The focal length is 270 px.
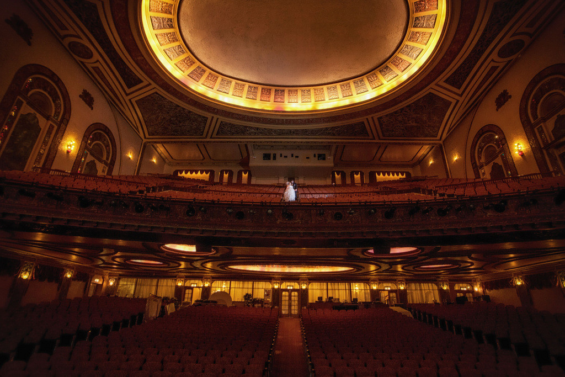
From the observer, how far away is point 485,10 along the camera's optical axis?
9547 mm

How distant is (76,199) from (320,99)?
503 inches

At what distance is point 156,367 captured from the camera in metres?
4.52

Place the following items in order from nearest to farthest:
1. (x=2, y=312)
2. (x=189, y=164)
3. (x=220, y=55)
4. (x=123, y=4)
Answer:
(x=2, y=312) < (x=123, y=4) < (x=220, y=55) < (x=189, y=164)

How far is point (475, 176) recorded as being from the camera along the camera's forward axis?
45.8 feet

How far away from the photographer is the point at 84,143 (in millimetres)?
12227

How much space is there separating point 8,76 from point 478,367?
14.3m

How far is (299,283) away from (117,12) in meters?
15.7

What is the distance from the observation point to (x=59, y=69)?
10773 mm

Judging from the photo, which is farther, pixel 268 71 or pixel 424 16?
pixel 268 71

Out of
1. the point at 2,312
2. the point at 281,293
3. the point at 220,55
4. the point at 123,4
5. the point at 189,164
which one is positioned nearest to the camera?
the point at 2,312

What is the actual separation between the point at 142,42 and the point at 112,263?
34.7 ft

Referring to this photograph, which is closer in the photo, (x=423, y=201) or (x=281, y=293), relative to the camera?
(x=423, y=201)

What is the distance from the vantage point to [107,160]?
14.0m

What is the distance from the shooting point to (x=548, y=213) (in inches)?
286

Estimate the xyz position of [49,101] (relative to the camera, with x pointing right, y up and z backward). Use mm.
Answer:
(-8867, 3324, -10484)

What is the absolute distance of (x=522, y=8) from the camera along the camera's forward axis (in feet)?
31.2

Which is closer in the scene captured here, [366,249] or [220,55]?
[366,249]

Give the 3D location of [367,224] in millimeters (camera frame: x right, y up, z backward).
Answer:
(2644, -1120, -8586)

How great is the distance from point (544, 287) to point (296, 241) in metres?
11.5

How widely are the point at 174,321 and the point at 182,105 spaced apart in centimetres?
1086

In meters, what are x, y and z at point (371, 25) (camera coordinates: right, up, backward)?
(3.89, 7.18, -12.09)

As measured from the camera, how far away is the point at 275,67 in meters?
14.7
